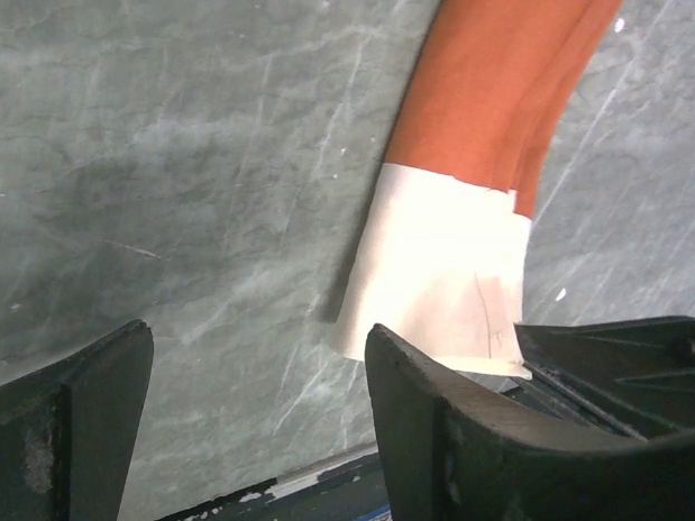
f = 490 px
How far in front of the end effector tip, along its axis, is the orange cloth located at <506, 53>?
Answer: 90 millimetres.
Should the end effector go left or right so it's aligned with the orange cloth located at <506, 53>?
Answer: Right.
